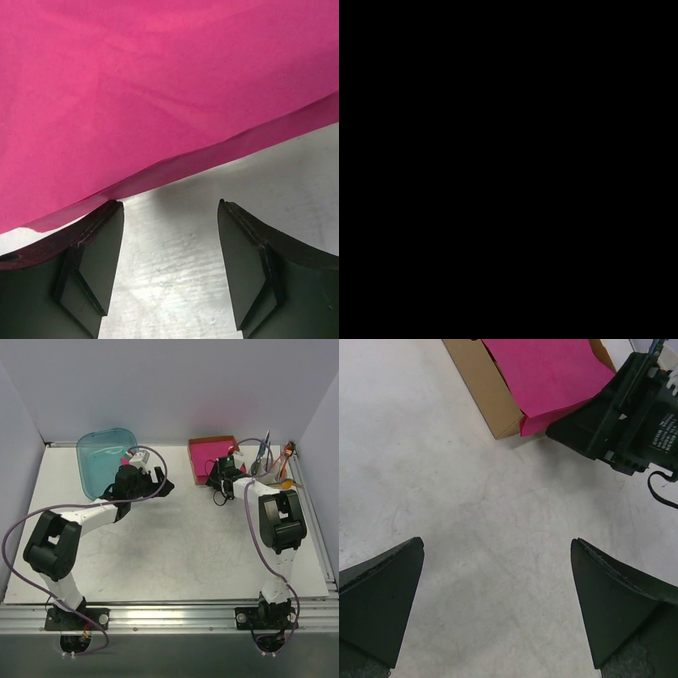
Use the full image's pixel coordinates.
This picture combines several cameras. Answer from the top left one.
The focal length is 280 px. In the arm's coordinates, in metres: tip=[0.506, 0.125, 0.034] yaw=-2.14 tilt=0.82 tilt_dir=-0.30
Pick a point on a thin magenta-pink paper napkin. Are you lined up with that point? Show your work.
Thin magenta-pink paper napkin: pixel (158, 92)
Where the gripper would land, going straight down: (177, 194)
Gap right in the picture: about 0.007 m (measured in the arm's xy plane; from this camera angle, the point appears left of the landing spot)
Gap up in the picture: about 0.053 m
Picture right, in the arm's axes = (cos(yaw), sin(yaw)) = (cos(-2.14), sin(-2.14)) = (-0.539, -0.842)
Picture up, in the arm's axes = (-sin(yaw), cos(yaw)) = (0.842, -0.539)
Move = gap right * picture right + gap up * picture up = 0.007 * (-0.539, -0.842) + 0.053 * (0.842, -0.539) = (0.041, -0.034) m
Goal = tip + move = (0.506, 0.125) + (0.041, -0.034) = (0.547, 0.091) m
Distance to move = sqrt(0.041^2 + (-0.034)^2) = 0.053 m
Lined up (within 0.02 m)? 0.053 >= 0.02, so no
